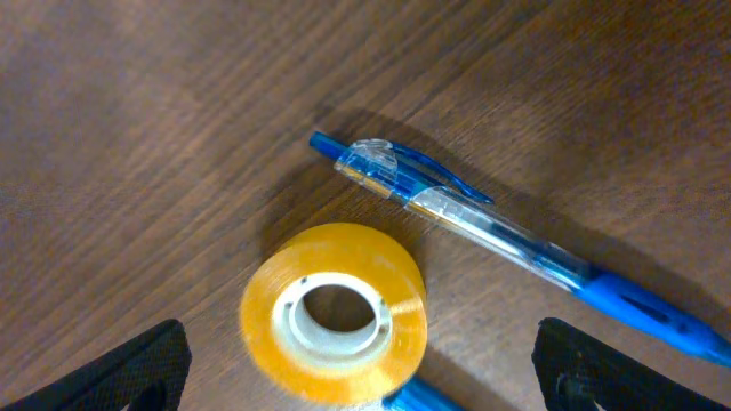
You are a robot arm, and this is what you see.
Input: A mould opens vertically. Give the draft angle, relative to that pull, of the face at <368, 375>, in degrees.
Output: 84
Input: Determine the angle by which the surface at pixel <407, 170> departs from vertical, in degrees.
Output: 52
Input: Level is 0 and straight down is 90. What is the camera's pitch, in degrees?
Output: 74
